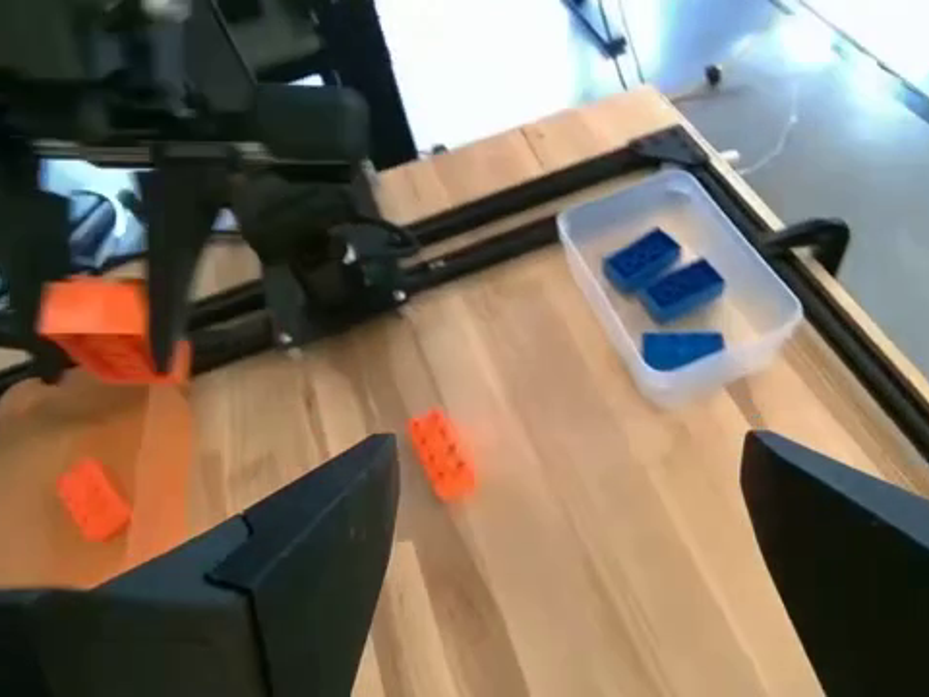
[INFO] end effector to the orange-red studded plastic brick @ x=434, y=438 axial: 32.7 cm
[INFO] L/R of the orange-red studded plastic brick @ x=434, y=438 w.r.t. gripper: left
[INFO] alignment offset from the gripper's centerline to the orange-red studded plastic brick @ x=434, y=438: left: 7.3 cm and down: 17.4 cm
